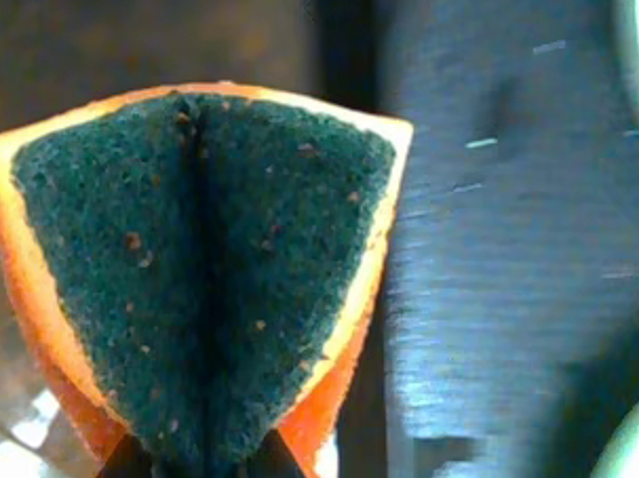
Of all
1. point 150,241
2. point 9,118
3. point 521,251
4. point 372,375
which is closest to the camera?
point 150,241

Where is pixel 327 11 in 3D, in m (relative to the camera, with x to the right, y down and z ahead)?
(0.002, -0.061, 0.185)

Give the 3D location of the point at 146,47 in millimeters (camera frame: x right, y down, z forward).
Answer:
(-46, -51, 175)

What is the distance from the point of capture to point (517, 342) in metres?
0.221

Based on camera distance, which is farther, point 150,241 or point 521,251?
point 521,251

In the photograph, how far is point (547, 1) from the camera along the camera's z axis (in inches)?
8.38

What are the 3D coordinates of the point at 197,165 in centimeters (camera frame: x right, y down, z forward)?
(-1.6, -1.0, 9.0)

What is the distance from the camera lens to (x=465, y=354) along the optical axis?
215 millimetres

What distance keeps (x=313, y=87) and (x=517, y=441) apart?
12.4 centimetres

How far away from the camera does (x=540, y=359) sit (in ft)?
0.735

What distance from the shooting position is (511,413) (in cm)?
22.2

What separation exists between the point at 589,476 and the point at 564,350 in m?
0.042

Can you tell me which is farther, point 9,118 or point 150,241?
point 9,118

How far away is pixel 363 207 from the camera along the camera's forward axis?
91 millimetres

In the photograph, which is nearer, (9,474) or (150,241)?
(150,241)

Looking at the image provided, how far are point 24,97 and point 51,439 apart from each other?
9.1cm

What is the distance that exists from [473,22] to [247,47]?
0.222 ft

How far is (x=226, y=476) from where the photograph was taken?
0.256ft

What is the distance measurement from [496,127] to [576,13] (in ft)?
0.140

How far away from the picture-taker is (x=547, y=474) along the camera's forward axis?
0.750 feet

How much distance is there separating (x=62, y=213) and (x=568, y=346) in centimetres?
18.3

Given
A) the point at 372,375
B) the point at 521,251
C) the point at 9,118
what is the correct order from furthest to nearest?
the point at 521,251
the point at 372,375
the point at 9,118

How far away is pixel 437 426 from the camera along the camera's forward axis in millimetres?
215
